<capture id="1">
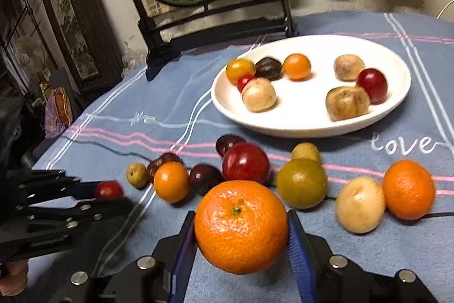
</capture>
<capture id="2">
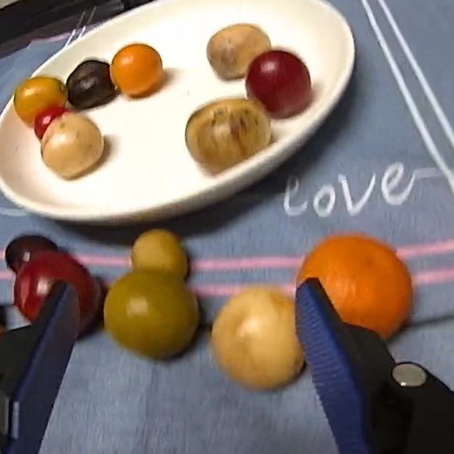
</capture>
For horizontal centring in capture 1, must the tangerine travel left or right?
Left
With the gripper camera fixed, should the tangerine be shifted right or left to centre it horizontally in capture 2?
Right
